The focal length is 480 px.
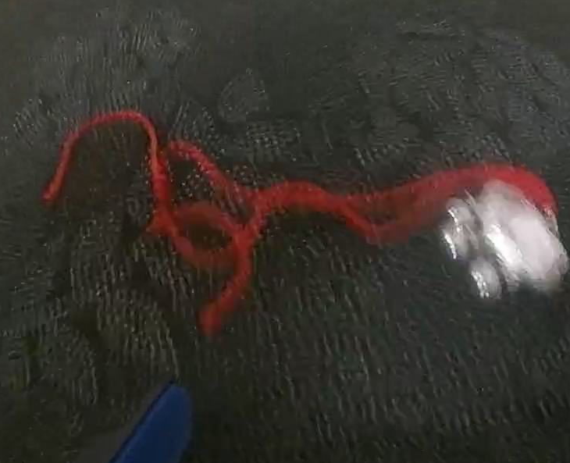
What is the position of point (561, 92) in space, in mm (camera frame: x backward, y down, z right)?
(-161, -57, 107)

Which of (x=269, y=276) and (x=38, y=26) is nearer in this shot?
(x=269, y=276)

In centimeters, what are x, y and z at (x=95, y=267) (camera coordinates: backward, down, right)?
(-14.9, 1.1, -6.3)

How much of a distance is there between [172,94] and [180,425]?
0.128 metres

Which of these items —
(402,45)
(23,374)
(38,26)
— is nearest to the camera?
(23,374)

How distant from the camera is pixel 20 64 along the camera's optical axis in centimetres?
22.4

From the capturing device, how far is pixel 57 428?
0.123m

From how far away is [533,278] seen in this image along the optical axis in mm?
125

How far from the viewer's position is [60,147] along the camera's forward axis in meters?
0.181

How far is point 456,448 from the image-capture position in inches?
4.16

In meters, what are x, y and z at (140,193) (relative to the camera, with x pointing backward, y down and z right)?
(-0.162, -0.013, -0.051)

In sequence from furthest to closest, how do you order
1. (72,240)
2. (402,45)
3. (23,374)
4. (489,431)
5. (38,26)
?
(38,26)
(402,45)
(72,240)
(23,374)
(489,431)

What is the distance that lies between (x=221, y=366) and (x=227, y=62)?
12.4 centimetres

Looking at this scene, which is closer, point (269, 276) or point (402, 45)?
point (269, 276)

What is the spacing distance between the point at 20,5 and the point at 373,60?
0.832 ft

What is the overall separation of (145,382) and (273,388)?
0.122 feet

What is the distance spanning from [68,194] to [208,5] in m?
0.116

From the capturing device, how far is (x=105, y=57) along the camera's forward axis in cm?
20.9

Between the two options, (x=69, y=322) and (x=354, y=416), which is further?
(x=69, y=322)

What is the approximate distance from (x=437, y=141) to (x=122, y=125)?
0.120 metres

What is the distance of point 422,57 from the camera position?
0.586 feet

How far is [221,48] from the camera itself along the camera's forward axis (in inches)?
7.76

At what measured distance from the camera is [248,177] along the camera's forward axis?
158mm
